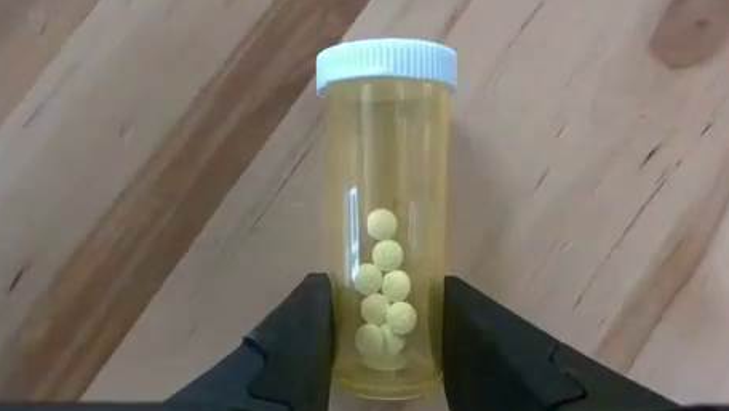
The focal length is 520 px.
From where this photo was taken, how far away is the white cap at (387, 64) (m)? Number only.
0.09
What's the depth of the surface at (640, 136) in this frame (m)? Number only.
0.12
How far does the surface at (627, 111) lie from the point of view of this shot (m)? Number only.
0.12
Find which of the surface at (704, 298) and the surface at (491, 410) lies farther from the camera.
surface at (704, 298)
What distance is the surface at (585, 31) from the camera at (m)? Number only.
0.12
